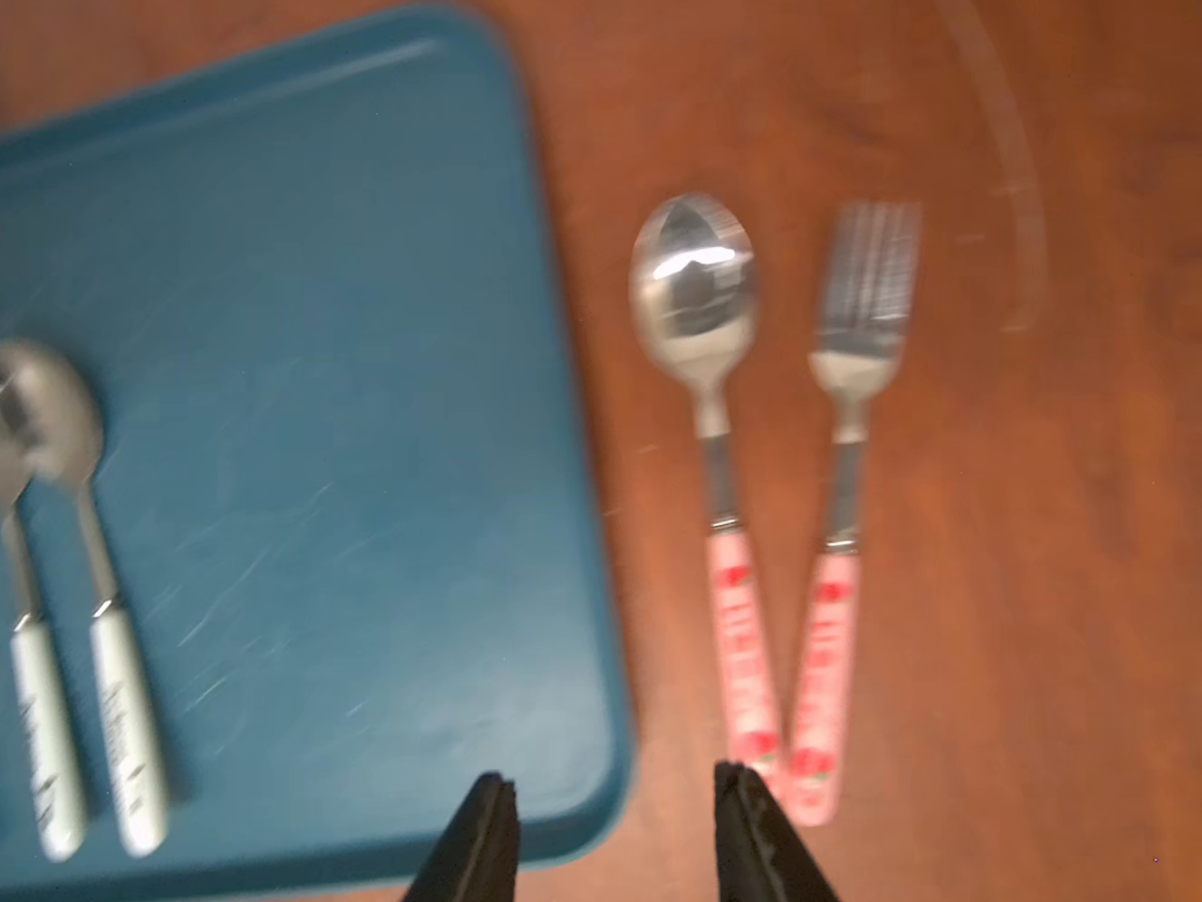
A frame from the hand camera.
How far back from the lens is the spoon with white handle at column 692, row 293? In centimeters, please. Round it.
Approximately 19 cm.

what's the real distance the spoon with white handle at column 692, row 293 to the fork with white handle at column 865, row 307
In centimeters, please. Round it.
Approximately 6 cm.

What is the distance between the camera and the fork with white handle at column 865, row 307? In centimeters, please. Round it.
Approximately 19 cm.

